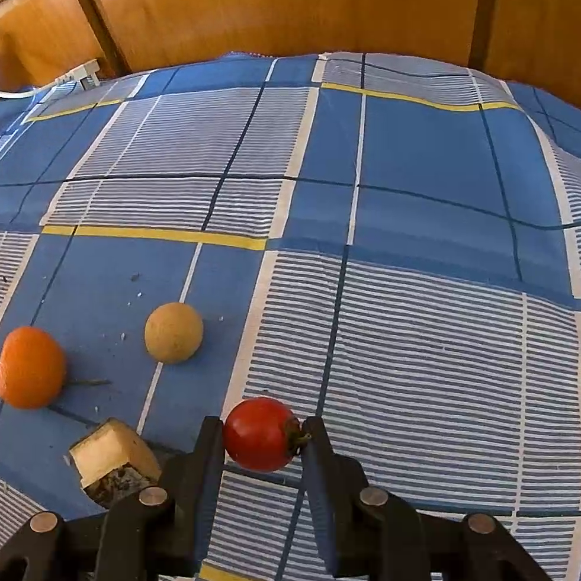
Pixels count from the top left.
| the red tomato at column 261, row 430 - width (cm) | 2.4 |
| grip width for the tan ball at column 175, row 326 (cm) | 2.6 |
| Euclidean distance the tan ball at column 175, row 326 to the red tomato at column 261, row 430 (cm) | 6.6 |
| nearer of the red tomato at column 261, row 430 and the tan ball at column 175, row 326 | red tomato |
